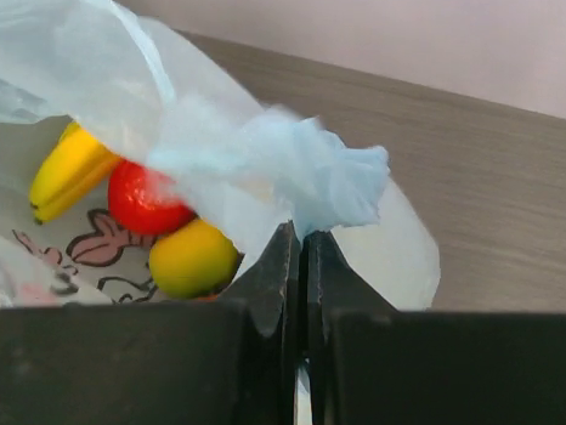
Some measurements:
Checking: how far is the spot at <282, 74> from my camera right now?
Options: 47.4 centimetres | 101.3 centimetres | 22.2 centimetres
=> 47.4 centimetres
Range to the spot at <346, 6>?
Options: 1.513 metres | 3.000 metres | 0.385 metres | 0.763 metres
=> 0.385 metres
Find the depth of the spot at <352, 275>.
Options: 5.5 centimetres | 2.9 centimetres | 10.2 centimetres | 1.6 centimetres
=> 10.2 centimetres
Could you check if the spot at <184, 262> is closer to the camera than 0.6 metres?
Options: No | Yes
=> Yes
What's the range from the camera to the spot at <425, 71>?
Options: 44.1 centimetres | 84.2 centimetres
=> 44.1 centimetres
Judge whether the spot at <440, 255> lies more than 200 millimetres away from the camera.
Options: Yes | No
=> Yes
